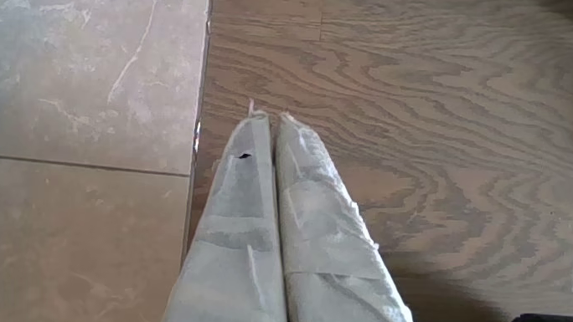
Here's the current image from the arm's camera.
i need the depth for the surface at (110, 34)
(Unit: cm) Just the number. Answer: 60
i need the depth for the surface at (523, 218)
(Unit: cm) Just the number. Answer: 65
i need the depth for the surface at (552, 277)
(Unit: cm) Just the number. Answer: 65
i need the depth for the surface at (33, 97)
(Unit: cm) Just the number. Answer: 58
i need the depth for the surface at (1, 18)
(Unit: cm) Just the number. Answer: 59
